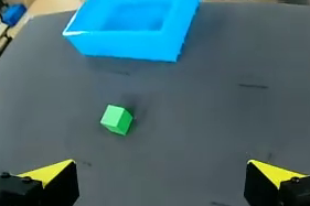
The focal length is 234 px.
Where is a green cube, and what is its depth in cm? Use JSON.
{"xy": [116, 119], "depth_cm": 30.7}
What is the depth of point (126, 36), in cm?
34.3
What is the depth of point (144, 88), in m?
0.358
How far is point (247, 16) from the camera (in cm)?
37.5
